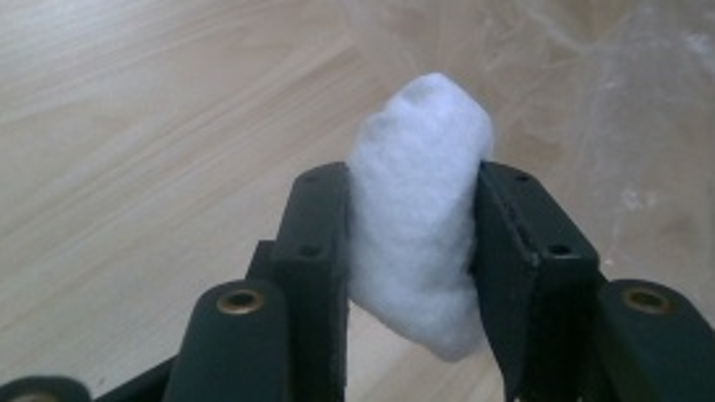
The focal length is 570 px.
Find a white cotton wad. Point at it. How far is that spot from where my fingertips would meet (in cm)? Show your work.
Where the fingertips would meet: pixel (406, 212), depth ≈ 11.4 cm
White cotton wad: pixel (424, 139), depth ≈ 10.4 cm
Forward = object depth − fingertip depth = 10.4 − 11.4 = -1.0 cm
Right of the fingertips ≈ 0.3 cm
Down from the fingertips ≈ -1.4 cm
Straight-line distance = √(forward² + right² + down²) = √((-1.0)² + 0.3² + (-1.4)²) = 1.7 cm
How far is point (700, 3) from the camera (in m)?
0.144
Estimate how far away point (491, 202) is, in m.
0.094
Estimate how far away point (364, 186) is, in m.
0.105
